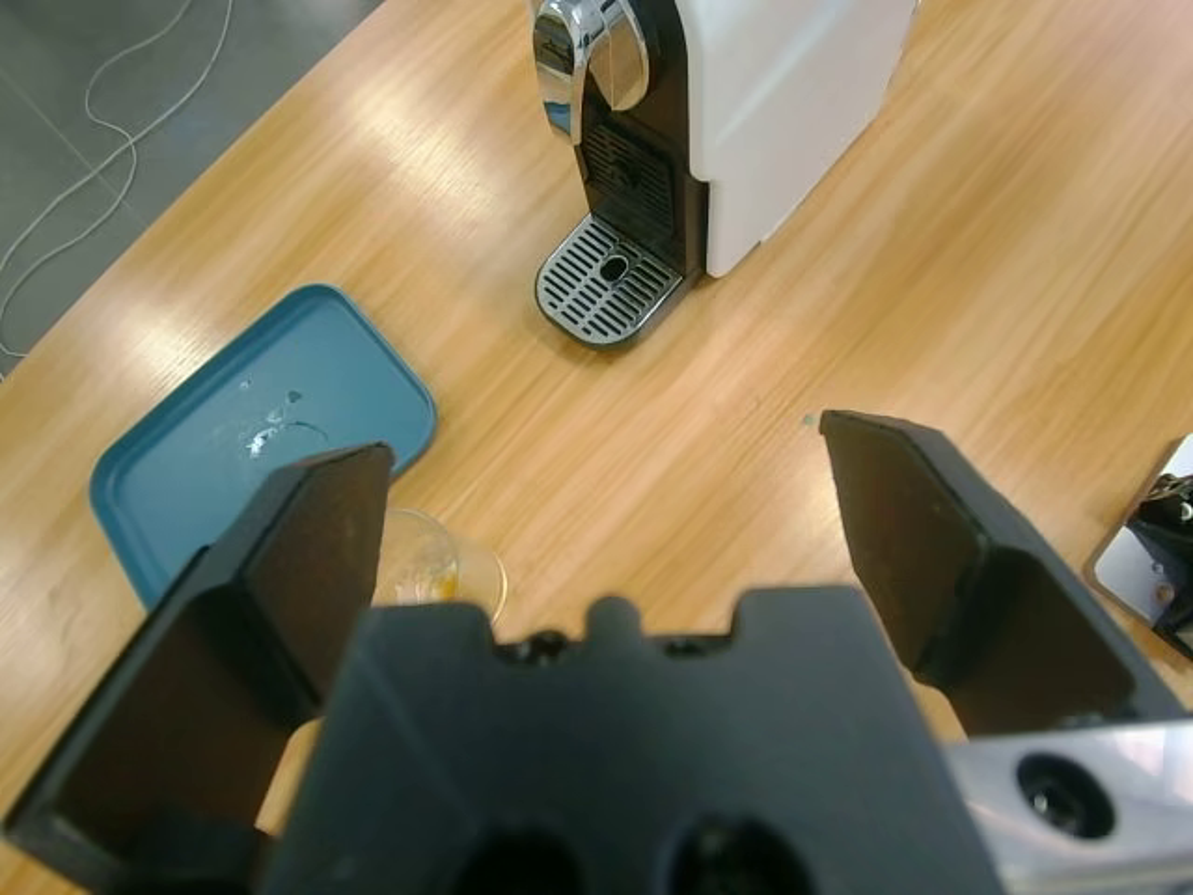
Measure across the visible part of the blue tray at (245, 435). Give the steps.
Physical size ≈ 25.0 cm
Edge pixels: (96, 518), (398, 354)
Apparent size = √((398 - 96)² + (518 - 354)²) = 344 px
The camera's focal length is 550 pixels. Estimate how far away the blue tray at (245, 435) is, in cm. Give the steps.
Depth = focal length × physical size / apparent size = 550 × 25.0 / 344 = 40.0 cm
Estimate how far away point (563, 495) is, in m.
0.36
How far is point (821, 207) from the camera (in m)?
0.38
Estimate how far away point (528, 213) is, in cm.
41.2
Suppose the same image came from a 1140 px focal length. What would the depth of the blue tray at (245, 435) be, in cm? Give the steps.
Depth = focal length × physical size / apparent size = 1140 × 25.0 / 344 = 82.8 cm
